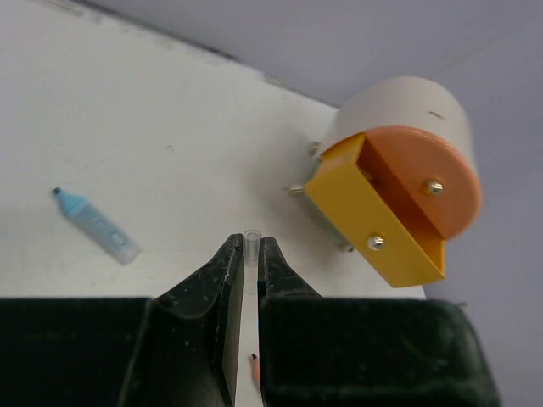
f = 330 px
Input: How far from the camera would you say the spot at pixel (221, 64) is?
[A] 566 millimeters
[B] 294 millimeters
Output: [A]
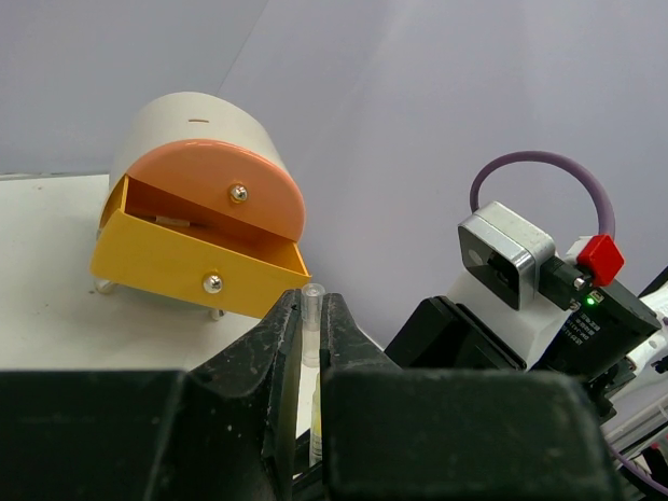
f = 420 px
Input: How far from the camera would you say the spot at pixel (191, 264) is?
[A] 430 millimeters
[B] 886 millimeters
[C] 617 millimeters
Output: [A]
